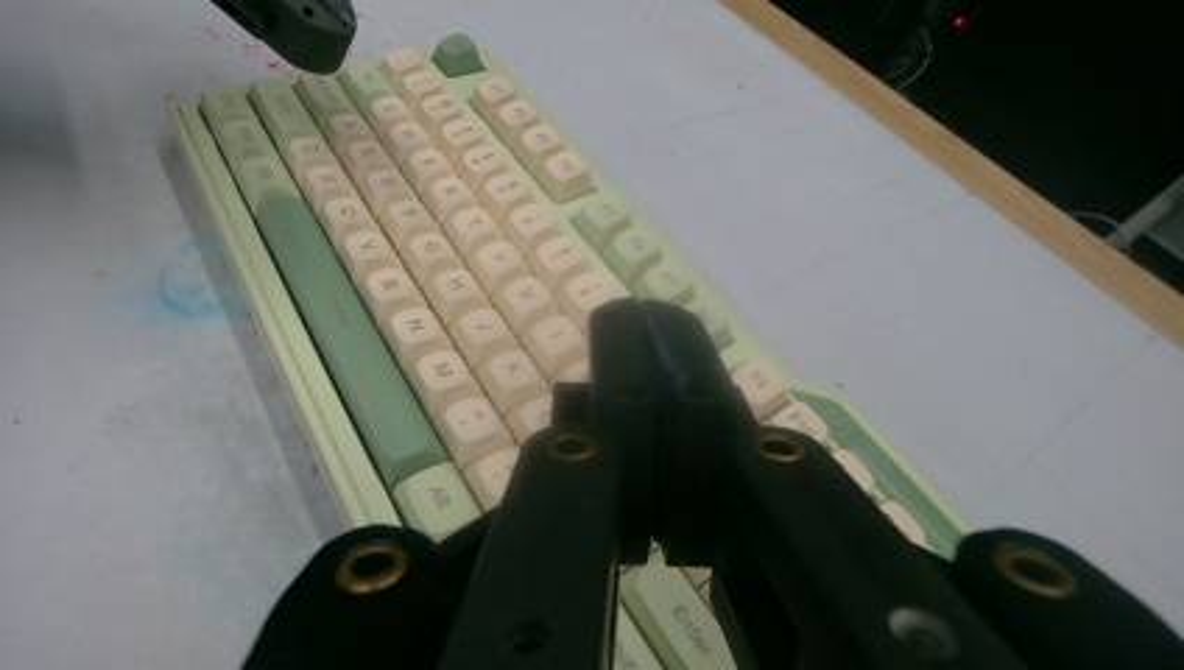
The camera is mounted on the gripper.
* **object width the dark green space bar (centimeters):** 1.8
